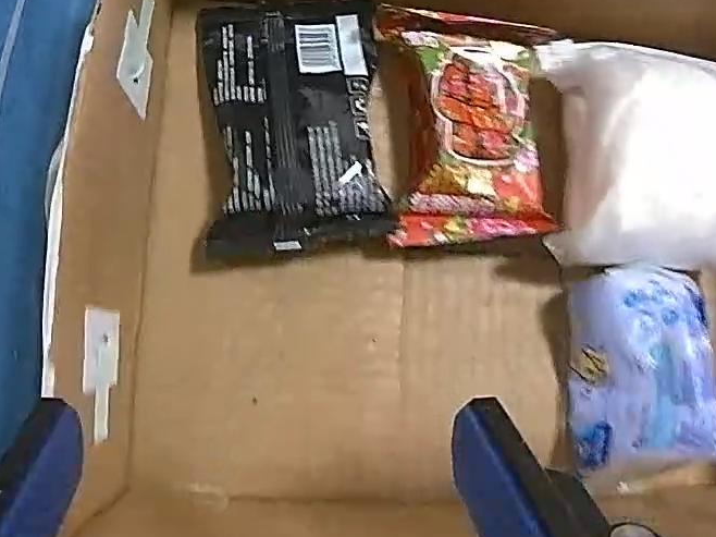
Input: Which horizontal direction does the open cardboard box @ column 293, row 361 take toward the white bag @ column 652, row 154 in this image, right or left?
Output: right
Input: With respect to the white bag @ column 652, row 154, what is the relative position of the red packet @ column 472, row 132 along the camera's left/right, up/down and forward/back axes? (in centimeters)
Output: left: 7.7, up: 1.0, forward: 2.9
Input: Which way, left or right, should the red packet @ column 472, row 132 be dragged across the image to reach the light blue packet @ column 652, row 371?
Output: right
